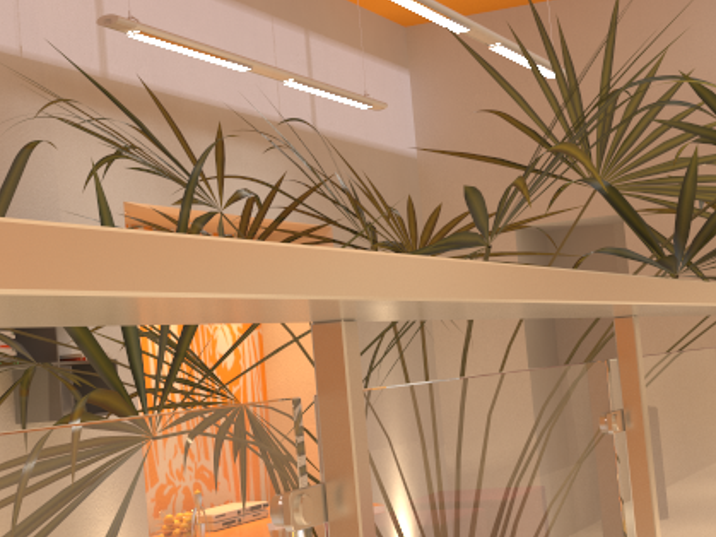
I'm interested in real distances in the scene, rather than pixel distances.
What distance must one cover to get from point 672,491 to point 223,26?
7.14m

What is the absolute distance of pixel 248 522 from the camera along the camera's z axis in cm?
112

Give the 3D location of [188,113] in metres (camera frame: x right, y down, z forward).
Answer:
(-0.97, -0.89, 8.68)

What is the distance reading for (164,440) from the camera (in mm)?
1019

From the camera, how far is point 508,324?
11701 mm

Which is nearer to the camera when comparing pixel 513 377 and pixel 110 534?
pixel 110 534

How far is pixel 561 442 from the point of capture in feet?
6.16

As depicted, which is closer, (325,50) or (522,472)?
(522,472)

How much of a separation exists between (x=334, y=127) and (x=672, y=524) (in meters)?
8.34

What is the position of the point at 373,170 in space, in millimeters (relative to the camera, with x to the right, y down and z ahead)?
(113, -726, 11164)

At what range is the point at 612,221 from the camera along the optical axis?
11991 mm

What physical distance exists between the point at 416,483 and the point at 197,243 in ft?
2.46

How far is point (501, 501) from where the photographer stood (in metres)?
1.64

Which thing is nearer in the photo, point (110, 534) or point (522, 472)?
point (110, 534)

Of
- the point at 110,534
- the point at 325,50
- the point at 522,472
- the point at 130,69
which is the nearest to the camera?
the point at 110,534

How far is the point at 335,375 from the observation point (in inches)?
48.0

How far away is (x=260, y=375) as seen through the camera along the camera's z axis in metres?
10.5

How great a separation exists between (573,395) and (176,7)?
7.06 meters

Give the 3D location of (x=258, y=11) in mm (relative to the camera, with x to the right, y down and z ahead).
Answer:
(-636, -1651, 9676)

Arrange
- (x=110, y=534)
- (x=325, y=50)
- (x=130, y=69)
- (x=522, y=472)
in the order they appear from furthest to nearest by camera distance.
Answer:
1. (x=325, y=50)
2. (x=130, y=69)
3. (x=522, y=472)
4. (x=110, y=534)

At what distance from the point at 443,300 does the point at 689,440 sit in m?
1.65

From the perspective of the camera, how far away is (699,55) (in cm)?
1117

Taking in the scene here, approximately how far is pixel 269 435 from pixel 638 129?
9.43 feet
